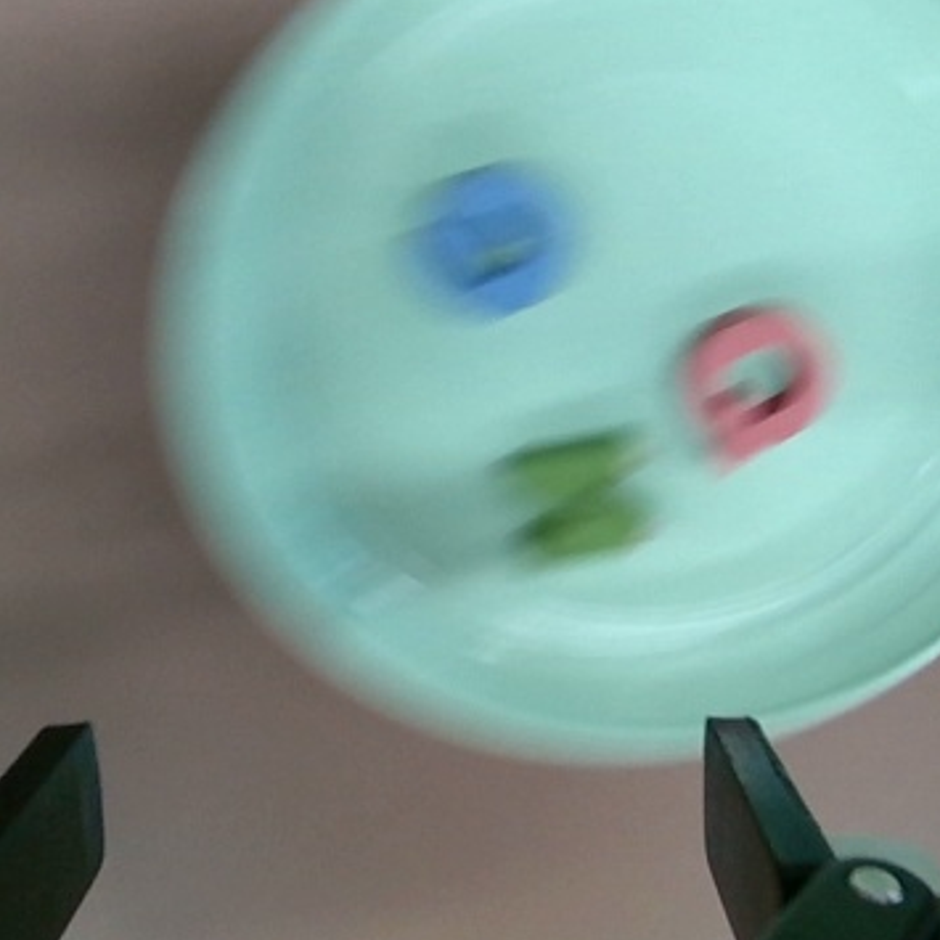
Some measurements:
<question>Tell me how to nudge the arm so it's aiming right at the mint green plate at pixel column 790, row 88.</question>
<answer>7.6 cm right and 11.0 cm up.</answer>
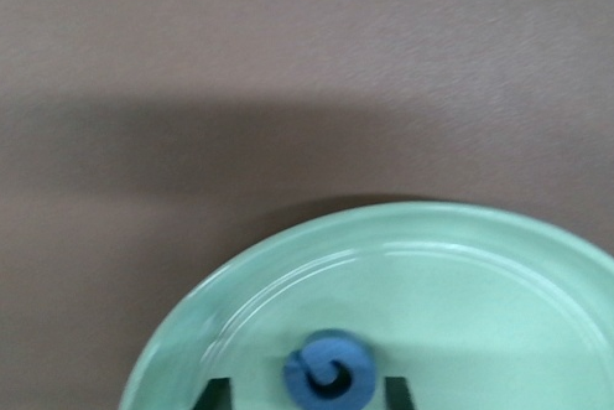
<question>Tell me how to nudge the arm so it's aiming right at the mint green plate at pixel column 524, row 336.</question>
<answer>7.4 cm right and 2.2 cm up.</answer>
